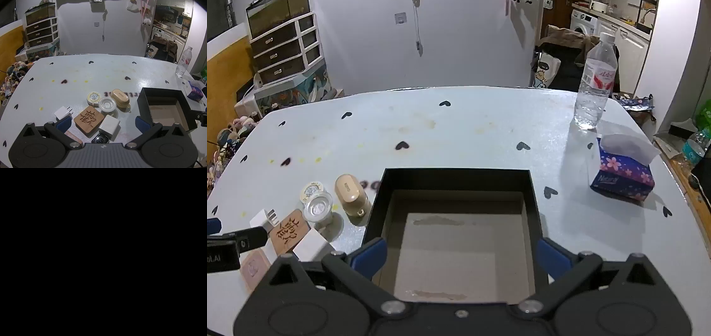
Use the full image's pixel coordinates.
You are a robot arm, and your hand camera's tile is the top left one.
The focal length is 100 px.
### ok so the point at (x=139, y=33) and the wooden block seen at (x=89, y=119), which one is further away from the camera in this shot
The point at (x=139, y=33), it's more distant.

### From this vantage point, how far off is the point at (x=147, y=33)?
Close to 94.8 centimetres.

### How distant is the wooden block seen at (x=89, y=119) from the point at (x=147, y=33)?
roughly 122.6 centimetres

